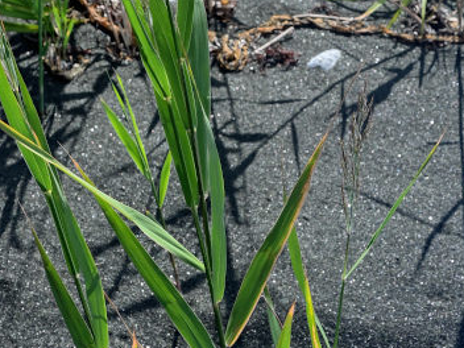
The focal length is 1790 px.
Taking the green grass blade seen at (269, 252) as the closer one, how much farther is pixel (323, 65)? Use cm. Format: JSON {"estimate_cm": 72}
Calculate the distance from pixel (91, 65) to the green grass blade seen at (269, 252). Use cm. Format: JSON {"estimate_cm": 75}
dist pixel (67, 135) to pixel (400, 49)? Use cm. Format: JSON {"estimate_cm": 33}
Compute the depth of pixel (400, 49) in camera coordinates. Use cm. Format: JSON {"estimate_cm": 167}
